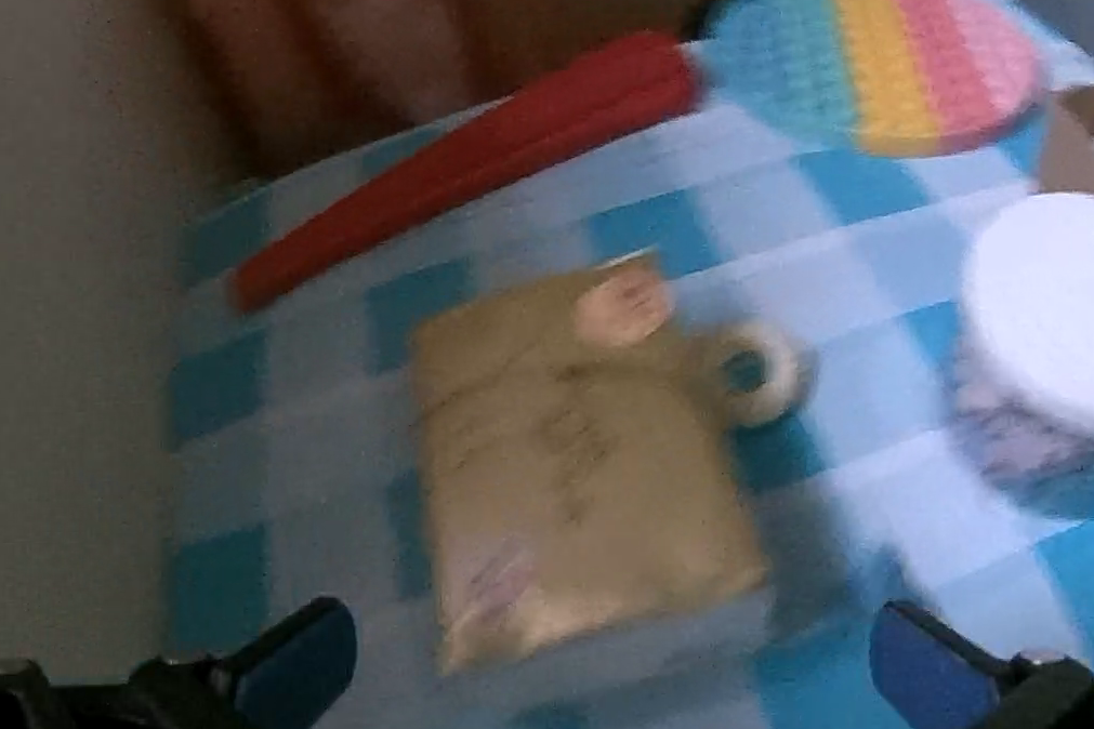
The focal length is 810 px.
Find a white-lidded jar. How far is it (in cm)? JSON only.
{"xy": [1092, 340], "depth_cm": 21.7}
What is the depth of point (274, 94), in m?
0.526
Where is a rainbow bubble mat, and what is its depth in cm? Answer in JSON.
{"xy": [883, 55], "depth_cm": 40.5}
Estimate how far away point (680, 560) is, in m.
0.213
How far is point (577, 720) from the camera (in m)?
0.250
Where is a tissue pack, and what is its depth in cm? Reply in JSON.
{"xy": [580, 469], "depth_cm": 23.1}
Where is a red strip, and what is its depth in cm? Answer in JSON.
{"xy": [460, 176], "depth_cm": 39.3}
